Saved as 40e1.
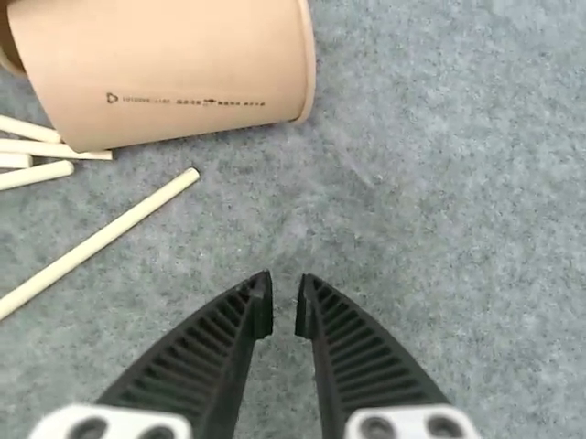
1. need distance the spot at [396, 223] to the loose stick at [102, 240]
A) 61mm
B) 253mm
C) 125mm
C)
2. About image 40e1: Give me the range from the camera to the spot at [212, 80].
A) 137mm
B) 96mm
A)
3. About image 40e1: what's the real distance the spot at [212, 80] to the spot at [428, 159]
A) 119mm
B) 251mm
A)
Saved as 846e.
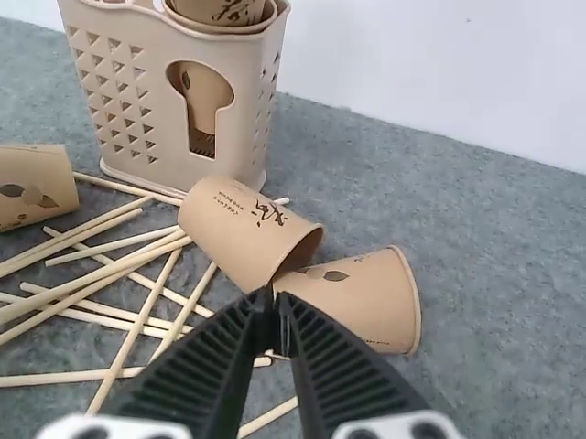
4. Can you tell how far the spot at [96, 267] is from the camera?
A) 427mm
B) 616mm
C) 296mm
C)
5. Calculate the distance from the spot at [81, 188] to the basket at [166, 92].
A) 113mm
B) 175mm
A)
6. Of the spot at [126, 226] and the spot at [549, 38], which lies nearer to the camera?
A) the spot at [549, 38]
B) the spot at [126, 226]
B)
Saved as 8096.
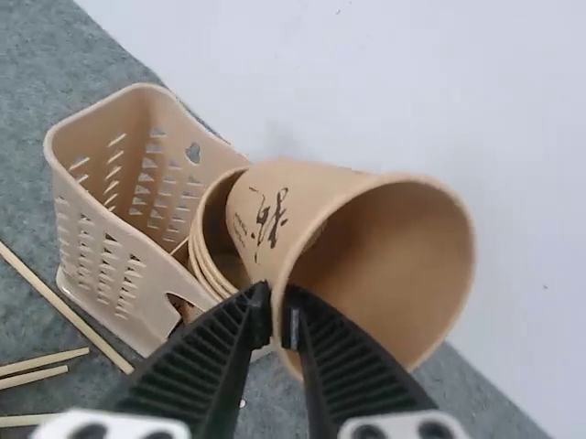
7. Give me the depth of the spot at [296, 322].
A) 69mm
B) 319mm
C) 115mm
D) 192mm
C)
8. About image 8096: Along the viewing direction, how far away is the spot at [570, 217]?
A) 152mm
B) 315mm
B)
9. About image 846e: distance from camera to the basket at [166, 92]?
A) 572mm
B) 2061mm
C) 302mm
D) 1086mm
C)
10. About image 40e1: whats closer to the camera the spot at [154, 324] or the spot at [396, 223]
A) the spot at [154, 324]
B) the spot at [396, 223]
A)
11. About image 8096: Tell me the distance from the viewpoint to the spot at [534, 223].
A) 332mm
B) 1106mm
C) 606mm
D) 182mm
A)
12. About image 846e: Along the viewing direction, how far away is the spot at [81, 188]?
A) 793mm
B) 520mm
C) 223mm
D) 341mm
D)
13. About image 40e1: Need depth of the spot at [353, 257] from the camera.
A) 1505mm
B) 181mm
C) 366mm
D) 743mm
B)
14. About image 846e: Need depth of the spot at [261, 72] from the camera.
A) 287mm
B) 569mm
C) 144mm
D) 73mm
A)
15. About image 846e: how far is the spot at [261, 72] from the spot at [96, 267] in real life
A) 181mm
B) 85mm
A)
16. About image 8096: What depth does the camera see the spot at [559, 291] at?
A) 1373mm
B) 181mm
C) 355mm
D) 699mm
C)
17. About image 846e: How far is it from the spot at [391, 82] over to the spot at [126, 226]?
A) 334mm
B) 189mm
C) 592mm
A)
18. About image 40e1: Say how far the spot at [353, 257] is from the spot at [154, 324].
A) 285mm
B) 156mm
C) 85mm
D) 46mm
C)
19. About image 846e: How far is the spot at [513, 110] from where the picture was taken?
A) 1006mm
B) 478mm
B)
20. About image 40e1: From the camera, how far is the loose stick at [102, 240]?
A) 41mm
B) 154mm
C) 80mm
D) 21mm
B)
